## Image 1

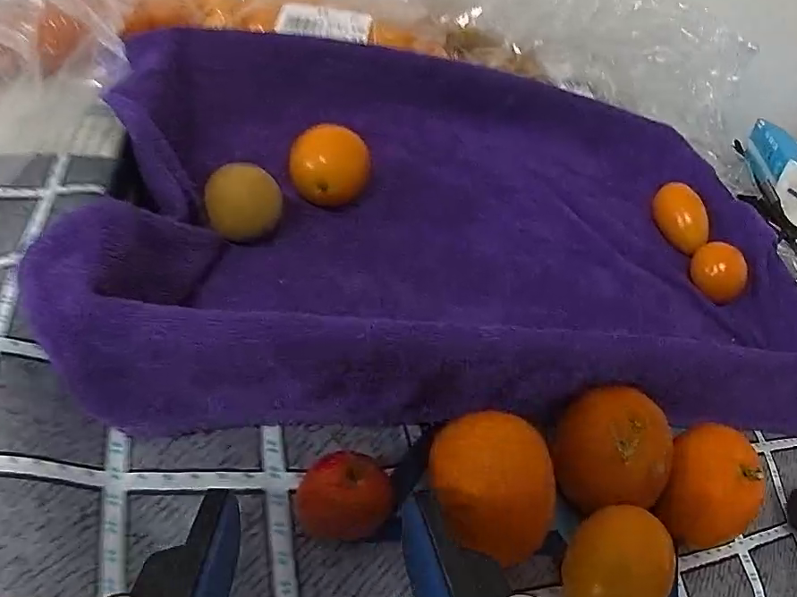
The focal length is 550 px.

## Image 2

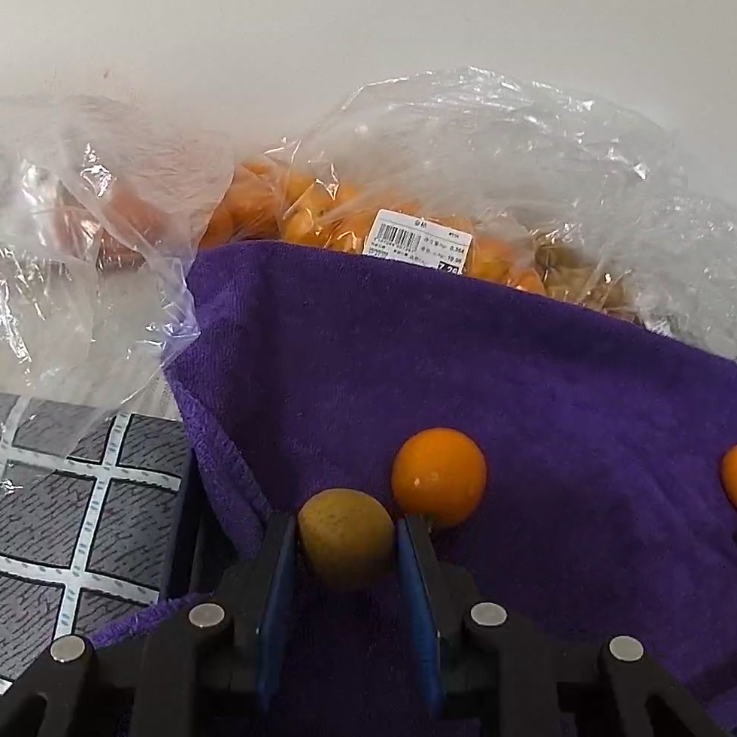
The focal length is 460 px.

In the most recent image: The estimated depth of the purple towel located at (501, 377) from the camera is 0.212 metres.
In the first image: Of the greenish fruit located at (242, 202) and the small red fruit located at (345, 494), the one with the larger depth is the greenish fruit.
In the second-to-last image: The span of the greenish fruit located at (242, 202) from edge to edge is 0.027 metres.
